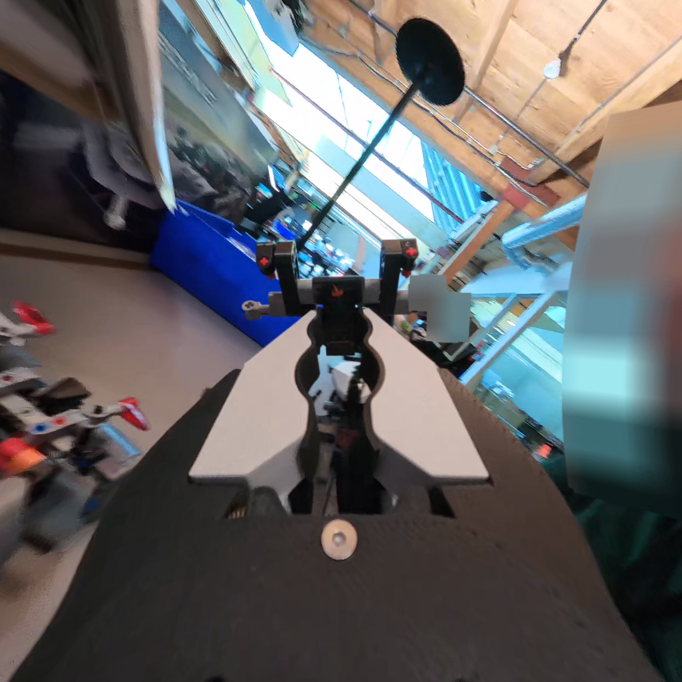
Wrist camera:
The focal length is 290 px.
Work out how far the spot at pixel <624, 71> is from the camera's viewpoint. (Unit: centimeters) 231.0 cm
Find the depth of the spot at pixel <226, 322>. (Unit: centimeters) 43.8 cm
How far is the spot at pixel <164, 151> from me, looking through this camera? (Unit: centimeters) 19.2 cm
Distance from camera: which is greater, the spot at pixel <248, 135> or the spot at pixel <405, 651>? the spot at pixel <248, 135>
